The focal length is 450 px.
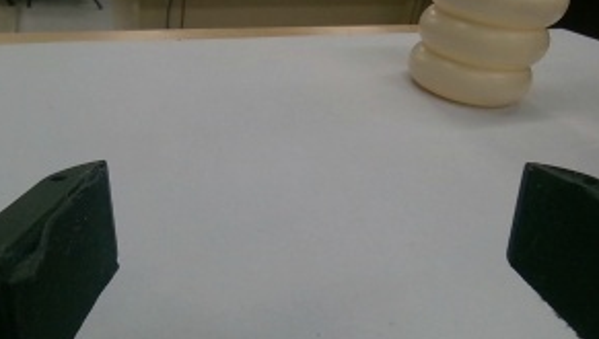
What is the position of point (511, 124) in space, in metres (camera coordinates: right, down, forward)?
(0.167, -0.036, 0.366)

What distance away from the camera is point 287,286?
18.3 cm

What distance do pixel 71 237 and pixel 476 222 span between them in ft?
0.708

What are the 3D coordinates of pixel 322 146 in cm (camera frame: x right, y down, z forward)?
(1.4, -1.4, 28.9)

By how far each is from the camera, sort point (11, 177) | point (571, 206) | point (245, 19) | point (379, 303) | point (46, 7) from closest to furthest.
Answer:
point (571, 206)
point (379, 303)
point (11, 177)
point (245, 19)
point (46, 7)

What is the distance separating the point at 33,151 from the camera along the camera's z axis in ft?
0.775

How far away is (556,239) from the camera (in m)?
0.087

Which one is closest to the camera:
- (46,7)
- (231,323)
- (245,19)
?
(231,323)

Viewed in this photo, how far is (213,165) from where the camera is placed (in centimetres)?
25.2

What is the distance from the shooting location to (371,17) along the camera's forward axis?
1875 mm

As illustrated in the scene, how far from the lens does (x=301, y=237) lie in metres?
0.211

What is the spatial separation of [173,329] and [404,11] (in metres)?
1.974

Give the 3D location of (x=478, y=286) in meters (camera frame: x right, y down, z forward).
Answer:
(0.079, 0.052, 0.202)

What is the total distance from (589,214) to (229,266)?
138 millimetres

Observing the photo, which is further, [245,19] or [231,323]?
[245,19]

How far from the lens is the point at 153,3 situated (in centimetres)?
148.2

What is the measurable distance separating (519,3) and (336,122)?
6.24 inches

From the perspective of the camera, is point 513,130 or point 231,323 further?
point 513,130

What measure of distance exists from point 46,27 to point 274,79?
263.4 centimetres

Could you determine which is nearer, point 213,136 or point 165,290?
point 165,290

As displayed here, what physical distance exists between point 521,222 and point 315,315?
0.098 m

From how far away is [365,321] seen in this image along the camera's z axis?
175 millimetres

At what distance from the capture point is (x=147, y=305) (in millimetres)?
163
